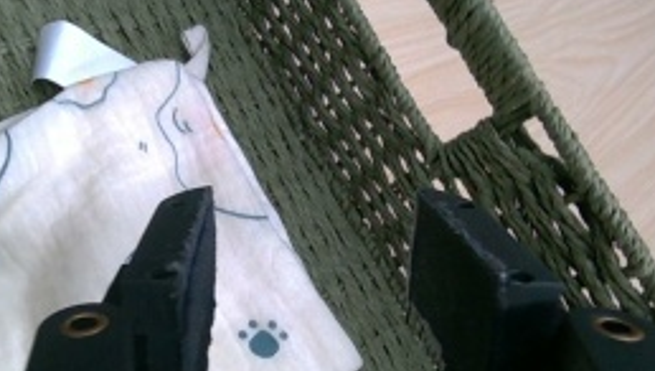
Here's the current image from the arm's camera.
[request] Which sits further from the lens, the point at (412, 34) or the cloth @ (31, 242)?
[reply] the point at (412, 34)
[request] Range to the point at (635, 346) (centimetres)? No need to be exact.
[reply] 7 cm
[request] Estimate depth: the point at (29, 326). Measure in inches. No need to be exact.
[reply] 7 in
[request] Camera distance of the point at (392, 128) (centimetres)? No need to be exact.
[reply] 23 cm
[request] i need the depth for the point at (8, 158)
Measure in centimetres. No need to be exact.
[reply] 17 cm
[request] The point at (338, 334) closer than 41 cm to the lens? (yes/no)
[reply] yes
